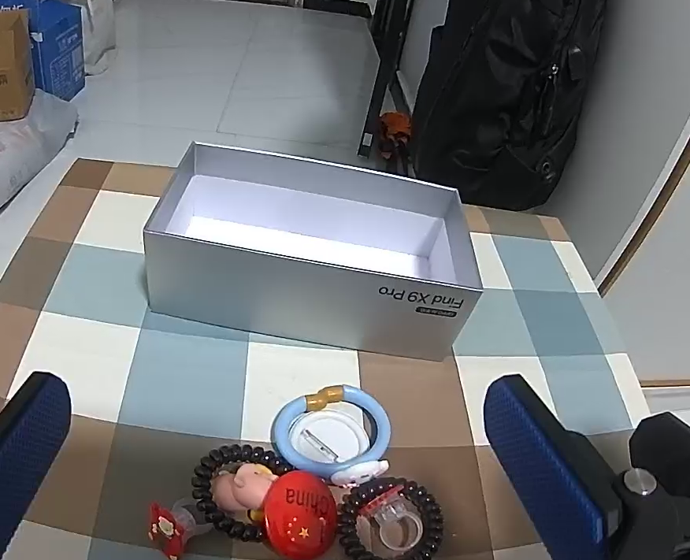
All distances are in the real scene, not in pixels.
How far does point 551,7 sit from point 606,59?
0.124m

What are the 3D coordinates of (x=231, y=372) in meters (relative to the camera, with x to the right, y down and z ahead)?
(-0.061, 0.052, 0.258)

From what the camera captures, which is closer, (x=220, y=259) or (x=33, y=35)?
(x=220, y=259)

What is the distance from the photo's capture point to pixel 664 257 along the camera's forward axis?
0.499 m

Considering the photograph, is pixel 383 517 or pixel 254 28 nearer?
pixel 383 517

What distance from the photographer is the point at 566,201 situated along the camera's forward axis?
0.586 m

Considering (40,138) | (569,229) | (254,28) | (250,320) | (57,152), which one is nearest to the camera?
(250,320)

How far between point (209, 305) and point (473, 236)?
22.7cm

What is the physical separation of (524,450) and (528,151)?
1.674 feet

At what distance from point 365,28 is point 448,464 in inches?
91.10

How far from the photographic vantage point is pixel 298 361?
0.899 feet

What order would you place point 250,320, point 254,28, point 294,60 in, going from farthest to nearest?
point 254,28
point 294,60
point 250,320

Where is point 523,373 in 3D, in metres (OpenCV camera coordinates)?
(0.117, 0.062, 0.299)

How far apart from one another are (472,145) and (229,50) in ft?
4.598

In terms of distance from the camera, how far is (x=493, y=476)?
9.55 inches

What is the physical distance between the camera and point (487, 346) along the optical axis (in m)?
0.310

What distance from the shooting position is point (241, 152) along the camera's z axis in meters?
0.303

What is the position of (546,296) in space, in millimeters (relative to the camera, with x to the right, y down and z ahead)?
(157, 15, 356)

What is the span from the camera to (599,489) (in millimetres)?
71

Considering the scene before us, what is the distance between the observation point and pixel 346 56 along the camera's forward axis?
1800 millimetres

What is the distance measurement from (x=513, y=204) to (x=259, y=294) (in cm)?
42.8

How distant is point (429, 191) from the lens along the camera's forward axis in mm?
320

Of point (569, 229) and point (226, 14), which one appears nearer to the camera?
point (569, 229)
